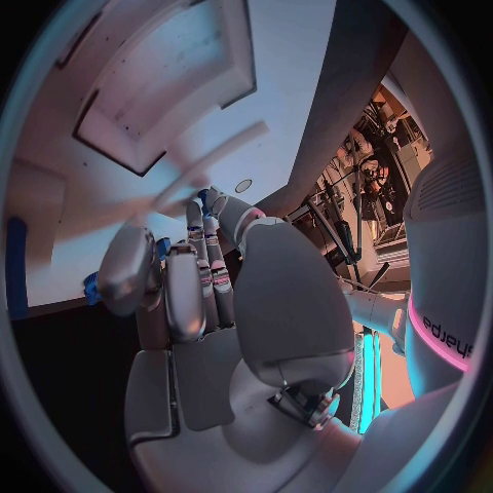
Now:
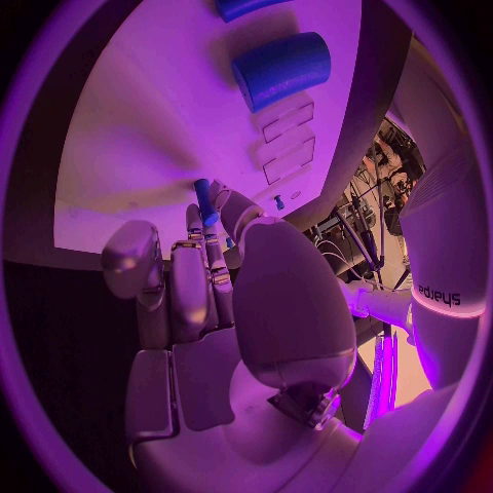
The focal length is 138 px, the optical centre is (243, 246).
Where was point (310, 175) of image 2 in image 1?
[267, 148]
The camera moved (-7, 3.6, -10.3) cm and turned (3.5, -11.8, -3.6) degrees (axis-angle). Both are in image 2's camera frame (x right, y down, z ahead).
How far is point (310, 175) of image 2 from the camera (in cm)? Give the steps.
In image 1: (267, 148)
Lens distortion: too large to triangulate
Depth: about 22.4 cm
